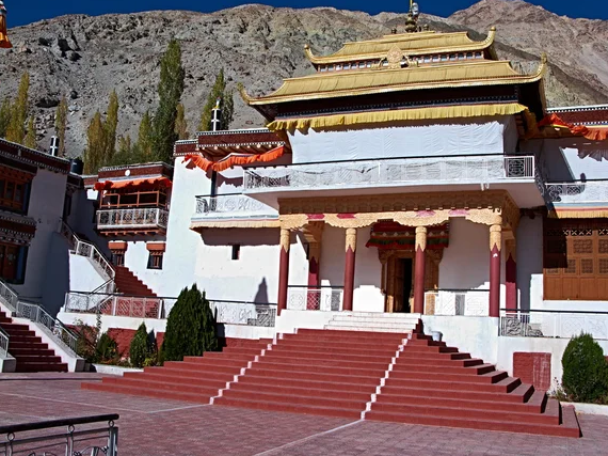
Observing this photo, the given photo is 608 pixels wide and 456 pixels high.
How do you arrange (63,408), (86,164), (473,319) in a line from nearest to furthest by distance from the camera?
(63,408)
(473,319)
(86,164)

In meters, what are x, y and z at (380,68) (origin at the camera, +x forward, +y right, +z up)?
(23.53, 2.49, 5.19)

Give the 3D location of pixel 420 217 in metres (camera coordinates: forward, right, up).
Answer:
(20.95, 3.39, 0.31)

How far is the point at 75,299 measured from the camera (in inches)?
1033

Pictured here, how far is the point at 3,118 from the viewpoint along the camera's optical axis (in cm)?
5931

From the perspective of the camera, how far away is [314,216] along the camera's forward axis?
22341 mm

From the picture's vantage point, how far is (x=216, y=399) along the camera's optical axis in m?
16.7

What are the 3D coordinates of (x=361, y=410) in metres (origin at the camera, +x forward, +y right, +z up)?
(15.27, 1.21, -3.86)

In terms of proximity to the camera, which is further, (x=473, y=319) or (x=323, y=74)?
(x=323, y=74)

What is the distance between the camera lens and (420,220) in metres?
20.9

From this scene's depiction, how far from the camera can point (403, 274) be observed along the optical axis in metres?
24.3

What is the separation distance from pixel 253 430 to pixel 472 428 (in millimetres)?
4506

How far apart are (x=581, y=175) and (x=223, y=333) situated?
486 inches

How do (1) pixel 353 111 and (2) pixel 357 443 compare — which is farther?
(1) pixel 353 111

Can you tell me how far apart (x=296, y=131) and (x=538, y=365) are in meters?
10.8

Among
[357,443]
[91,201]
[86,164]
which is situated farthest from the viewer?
[86,164]

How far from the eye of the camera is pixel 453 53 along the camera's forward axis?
23.7m

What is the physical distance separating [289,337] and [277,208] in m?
6.21

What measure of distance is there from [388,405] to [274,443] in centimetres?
454

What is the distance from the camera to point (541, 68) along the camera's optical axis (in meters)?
20.3

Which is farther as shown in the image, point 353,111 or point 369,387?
point 353,111

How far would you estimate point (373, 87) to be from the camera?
887 inches

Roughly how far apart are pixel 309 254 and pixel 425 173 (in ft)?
19.5
